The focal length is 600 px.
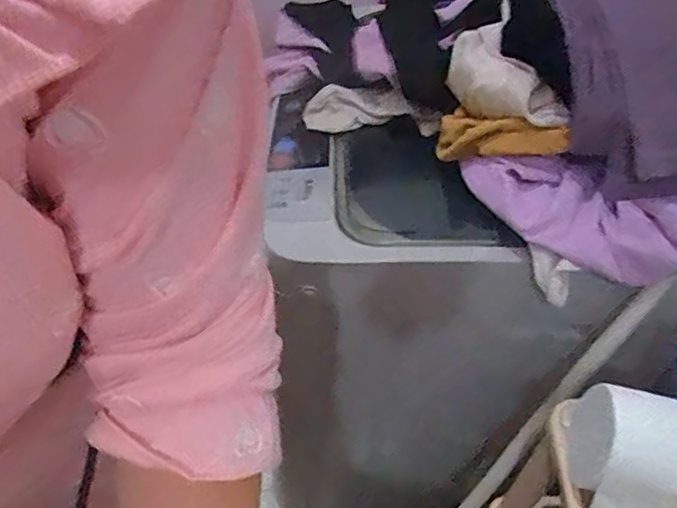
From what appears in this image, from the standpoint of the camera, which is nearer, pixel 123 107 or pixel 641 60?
pixel 123 107

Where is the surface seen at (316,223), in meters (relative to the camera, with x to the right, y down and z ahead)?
(-0.020, -0.029, 0.574)

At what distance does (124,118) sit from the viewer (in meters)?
0.200

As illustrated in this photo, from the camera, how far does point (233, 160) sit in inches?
10.09

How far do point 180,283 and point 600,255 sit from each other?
37.8 centimetres

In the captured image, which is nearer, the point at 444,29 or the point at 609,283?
the point at 609,283

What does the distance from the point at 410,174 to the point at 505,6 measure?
202 millimetres

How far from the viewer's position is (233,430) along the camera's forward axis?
292mm

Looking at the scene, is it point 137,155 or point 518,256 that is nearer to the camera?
point 137,155

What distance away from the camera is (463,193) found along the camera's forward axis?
58.2cm

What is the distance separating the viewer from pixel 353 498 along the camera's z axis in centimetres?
102.1

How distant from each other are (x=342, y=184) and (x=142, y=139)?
41.8cm

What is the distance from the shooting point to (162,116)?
8.20 inches

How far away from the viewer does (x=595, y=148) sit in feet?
1.688

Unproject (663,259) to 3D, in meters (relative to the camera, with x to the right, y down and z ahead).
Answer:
(0.275, 0.004, 0.500)

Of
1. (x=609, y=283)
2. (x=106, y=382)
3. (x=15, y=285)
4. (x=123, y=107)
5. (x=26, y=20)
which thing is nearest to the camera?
(x=26, y=20)

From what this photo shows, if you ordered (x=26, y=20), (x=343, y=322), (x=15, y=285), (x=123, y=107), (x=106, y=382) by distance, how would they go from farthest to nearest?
1. (x=343, y=322)
2. (x=106, y=382)
3. (x=15, y=285)
4. (x=123, y=107)
5. (x=26, y=20)

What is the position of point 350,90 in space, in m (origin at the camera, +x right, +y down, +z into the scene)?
(0.014, -0.183, 0.674)

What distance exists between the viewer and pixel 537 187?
21.79 inches

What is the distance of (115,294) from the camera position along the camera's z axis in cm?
26.4

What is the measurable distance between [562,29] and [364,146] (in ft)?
0.754

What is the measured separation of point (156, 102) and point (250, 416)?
167mm

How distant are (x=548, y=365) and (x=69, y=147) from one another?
1.834ft
